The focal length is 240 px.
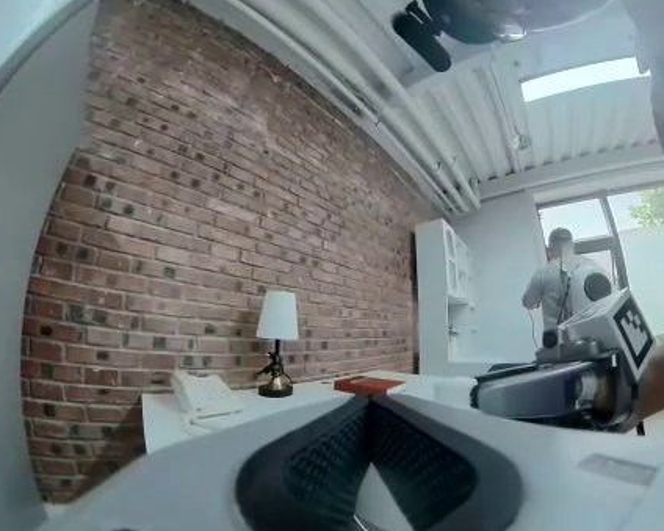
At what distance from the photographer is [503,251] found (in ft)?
8.238

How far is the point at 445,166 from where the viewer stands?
7.285 ft

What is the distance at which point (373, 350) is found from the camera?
1444 millimetres

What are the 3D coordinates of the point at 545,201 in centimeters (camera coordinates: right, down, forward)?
(284.8, -93.9, 242.0)

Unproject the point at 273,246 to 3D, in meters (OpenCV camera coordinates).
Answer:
(-0.268, -0.087, 1.075)

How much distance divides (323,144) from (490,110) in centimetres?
177.7

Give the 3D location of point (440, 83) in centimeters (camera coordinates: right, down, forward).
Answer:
(77.8, -140.3, 145.0)

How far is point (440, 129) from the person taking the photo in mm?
2136

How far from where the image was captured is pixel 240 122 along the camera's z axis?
1.034 m

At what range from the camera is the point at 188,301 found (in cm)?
78.4

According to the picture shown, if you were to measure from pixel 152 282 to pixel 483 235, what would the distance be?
3306 millimetres

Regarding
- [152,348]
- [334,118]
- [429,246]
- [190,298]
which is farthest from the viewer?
[429,246]

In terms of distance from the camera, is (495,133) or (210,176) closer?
(210,176)

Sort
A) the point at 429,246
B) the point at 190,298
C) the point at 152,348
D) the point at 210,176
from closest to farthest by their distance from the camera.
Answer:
the point at 152,348 < the point at 190,298 < the point at 210,176 < the point at 429,246

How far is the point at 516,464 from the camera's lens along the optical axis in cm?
4.1

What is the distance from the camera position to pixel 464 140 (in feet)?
7.209

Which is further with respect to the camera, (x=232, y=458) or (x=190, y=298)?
(x=190, y=298)

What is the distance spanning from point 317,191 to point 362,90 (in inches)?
33.05

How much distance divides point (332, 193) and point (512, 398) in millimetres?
1410

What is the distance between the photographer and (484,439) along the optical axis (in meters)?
0.057

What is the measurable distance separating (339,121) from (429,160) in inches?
38.08

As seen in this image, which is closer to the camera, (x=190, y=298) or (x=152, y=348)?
(x=152, y=348)

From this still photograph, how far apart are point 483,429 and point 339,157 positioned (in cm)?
166.3
